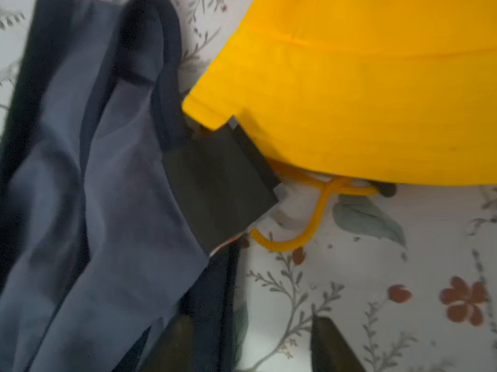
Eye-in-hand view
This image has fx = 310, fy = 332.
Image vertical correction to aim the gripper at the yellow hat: up
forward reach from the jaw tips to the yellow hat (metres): 0.078
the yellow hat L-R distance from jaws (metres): right by 0.090
